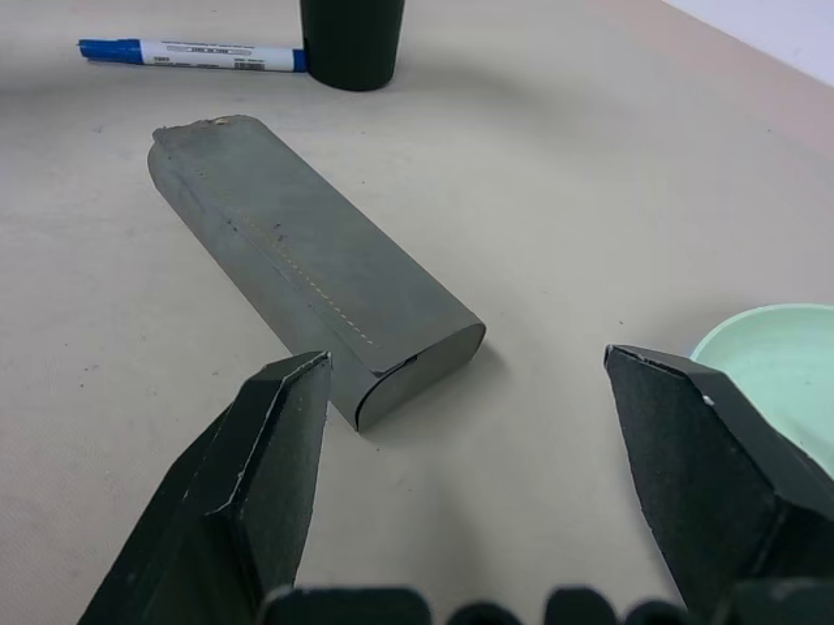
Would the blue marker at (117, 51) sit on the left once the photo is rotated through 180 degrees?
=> No
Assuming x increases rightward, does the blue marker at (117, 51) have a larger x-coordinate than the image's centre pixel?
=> No
